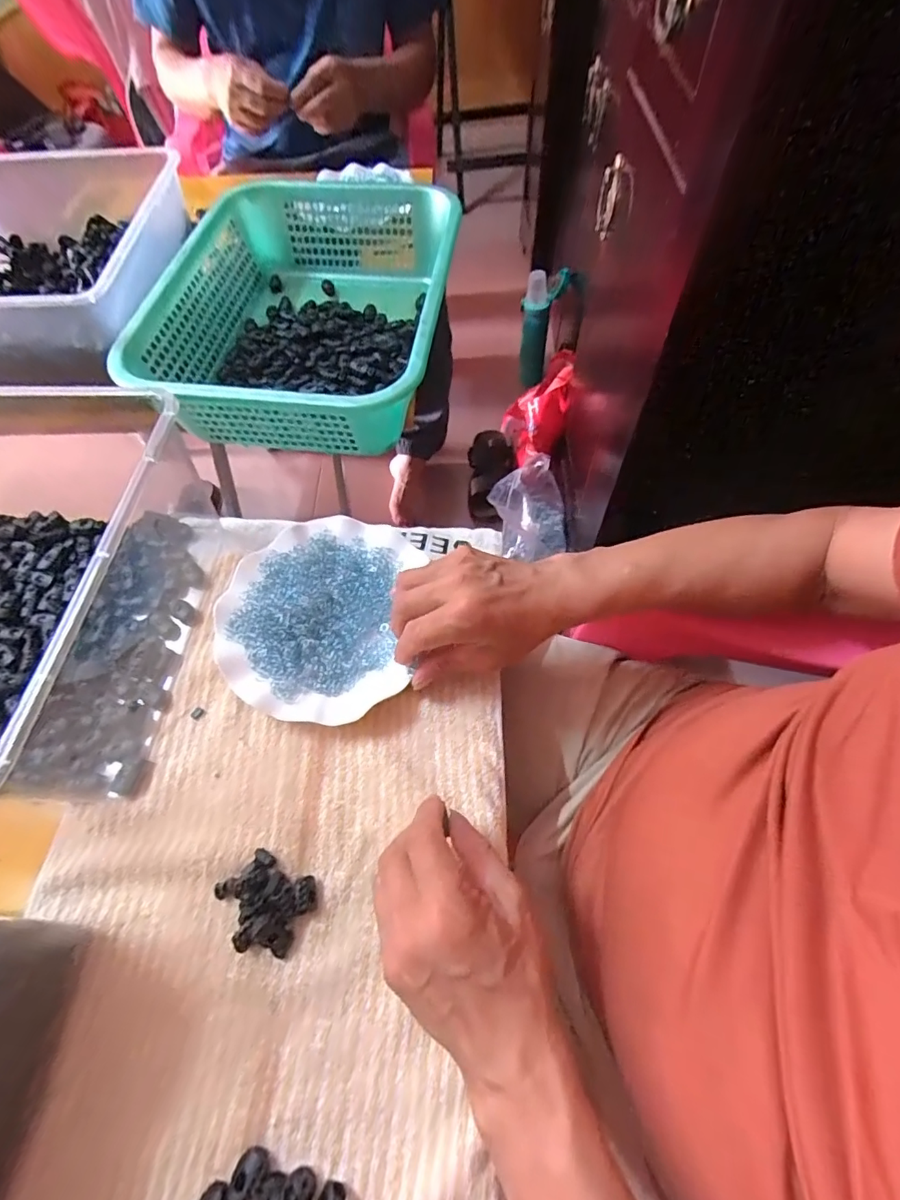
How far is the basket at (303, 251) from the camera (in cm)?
57.5
